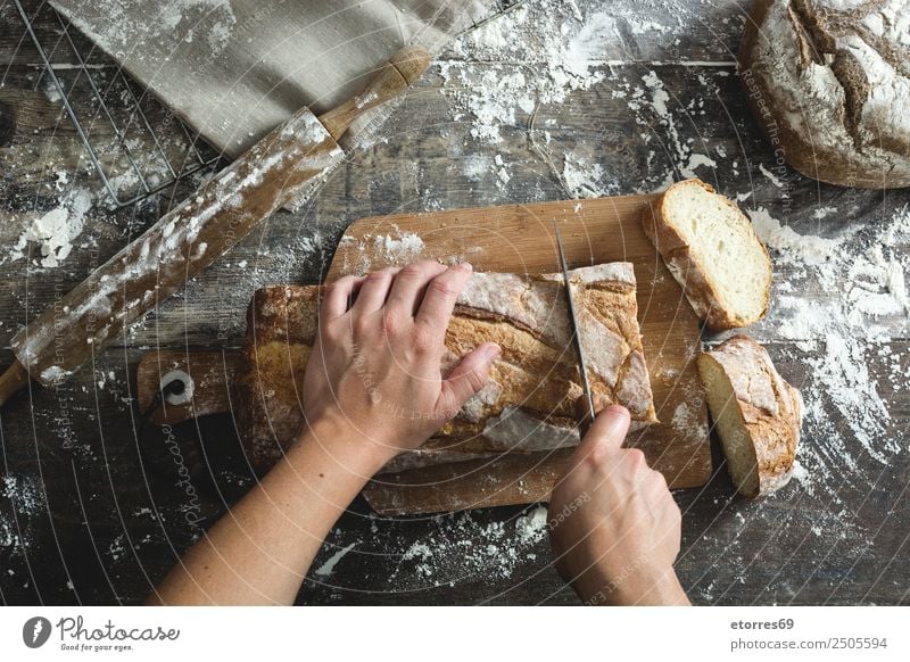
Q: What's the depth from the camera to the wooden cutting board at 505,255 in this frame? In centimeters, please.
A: It's roughly 79.0 centimeters from the lens.
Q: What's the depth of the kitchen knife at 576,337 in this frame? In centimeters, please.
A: It's roughly 72.1 centimeters from the lens.
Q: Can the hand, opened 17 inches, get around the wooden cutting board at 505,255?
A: Yes
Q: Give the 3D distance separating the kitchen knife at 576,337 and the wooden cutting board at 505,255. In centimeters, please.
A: Close to 10.9 centimeters.
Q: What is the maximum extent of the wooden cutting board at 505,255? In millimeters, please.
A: About 462 millimeters.
